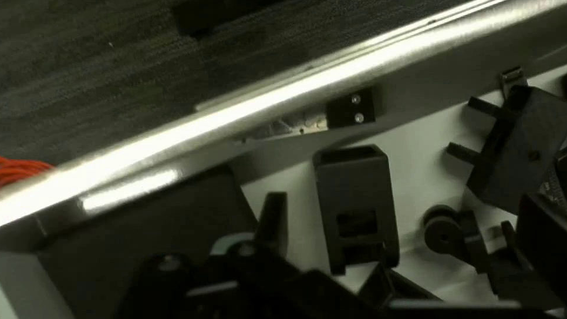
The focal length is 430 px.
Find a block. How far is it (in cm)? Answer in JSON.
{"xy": [358, 187], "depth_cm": 25.8}
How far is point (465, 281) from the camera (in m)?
0.32
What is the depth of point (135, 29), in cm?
107.1
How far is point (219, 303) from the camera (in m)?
0.11
